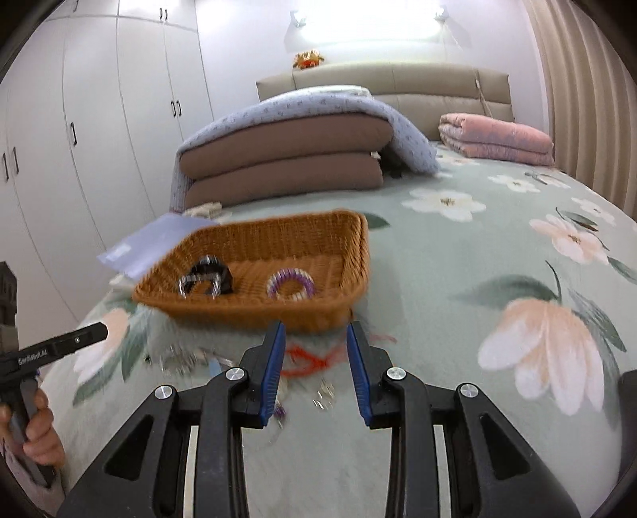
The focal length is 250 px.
How far does the camera sit from the spot at (490, 157) in cm? Answer: 88.6 cm
What's the spatial distance between the spot at (309, 414) and the basket located at (254, 239) in cm? Answer: 26.7 cm
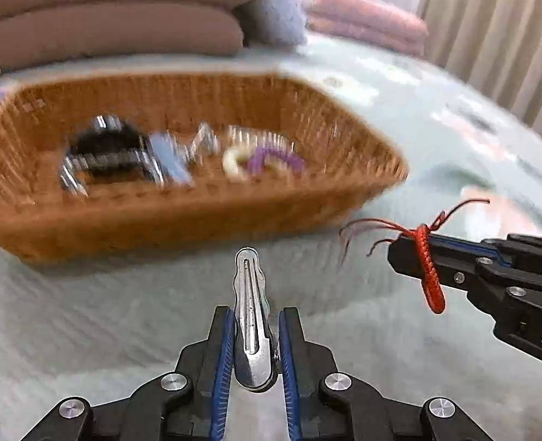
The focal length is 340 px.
How far does the camera sit from the silver metal hair clip located at (250, 320) in cm? Answer: 11.1 cm
What's the spatial distance between the spot at (438, 261) and the spot at (238, 403) in cm? Answer: 11.2 cm
